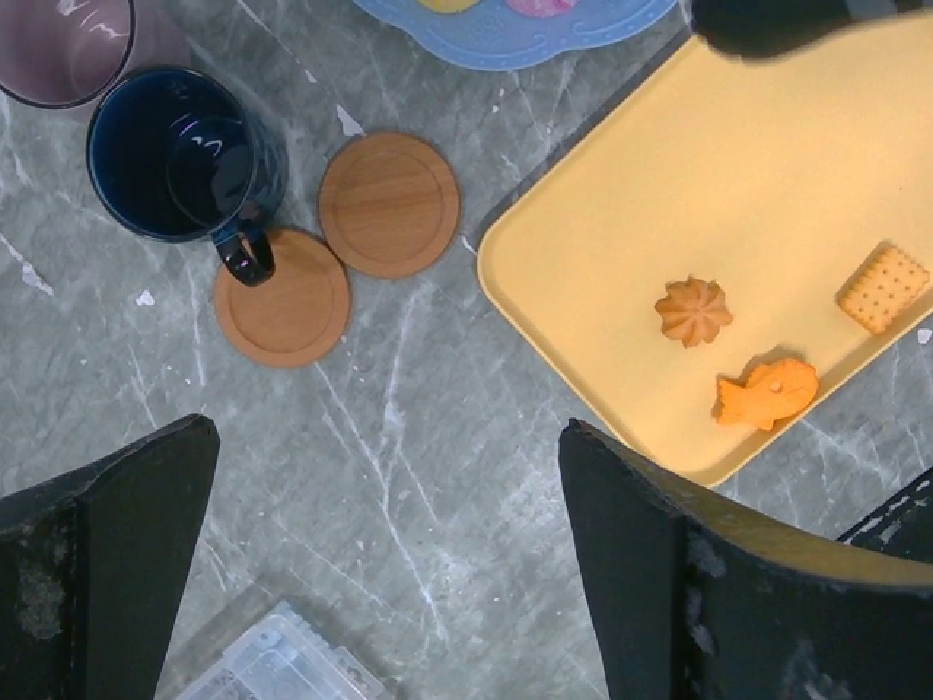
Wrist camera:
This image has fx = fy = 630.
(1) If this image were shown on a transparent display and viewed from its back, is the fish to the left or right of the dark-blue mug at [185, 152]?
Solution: Left
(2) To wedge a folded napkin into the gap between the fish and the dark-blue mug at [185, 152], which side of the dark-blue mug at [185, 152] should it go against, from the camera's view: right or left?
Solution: Right
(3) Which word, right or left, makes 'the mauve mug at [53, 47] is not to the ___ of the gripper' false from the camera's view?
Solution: Left
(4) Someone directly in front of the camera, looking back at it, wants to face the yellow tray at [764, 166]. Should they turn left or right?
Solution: Left
